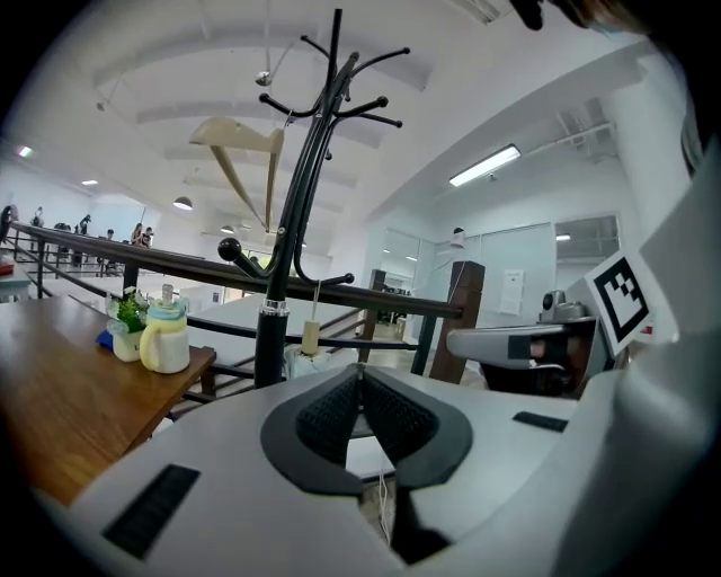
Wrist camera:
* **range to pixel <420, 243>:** 12.1 feet.
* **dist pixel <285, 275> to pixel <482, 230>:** 11.3 feet.
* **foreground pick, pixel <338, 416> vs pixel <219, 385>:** Pixel <338, 416>.
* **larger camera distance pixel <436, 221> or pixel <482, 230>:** Pixel <436, 221>.
